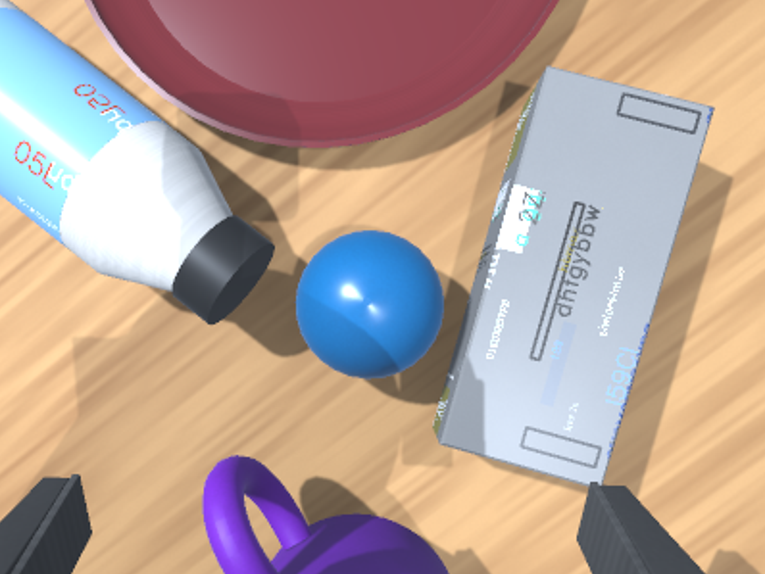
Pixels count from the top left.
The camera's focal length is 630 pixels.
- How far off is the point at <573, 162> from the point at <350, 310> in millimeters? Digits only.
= 71
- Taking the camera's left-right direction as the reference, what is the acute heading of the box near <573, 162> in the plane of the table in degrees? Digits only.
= 75
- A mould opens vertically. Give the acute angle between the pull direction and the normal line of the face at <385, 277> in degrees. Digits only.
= 22
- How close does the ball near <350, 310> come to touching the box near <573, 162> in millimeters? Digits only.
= 8
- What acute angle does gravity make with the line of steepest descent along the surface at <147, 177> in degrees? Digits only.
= 58
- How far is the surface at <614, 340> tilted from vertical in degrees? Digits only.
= 90
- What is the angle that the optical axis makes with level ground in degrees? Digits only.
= 86
